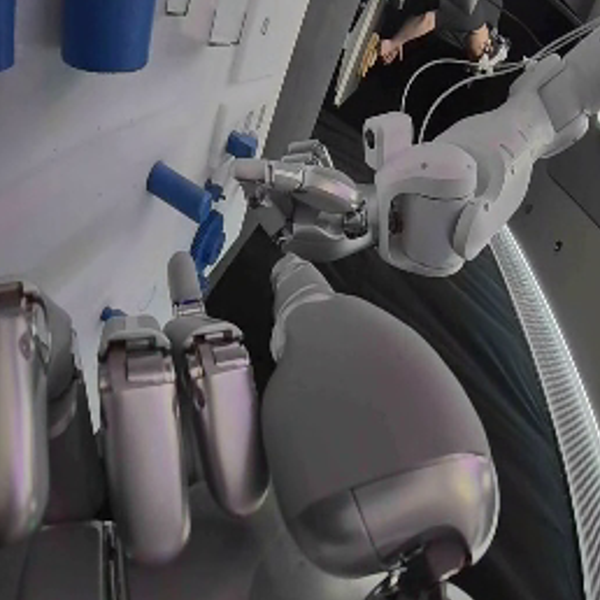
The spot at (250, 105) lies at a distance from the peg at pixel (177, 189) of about 0.159 m.
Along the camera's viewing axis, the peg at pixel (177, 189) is 0.157 m out.
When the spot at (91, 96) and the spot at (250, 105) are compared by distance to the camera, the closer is the spot at (91, 96).
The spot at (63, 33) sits 0.070 m from the camera.
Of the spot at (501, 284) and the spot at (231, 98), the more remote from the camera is the spot at (501, 284).
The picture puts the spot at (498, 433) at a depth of 0.976 m.
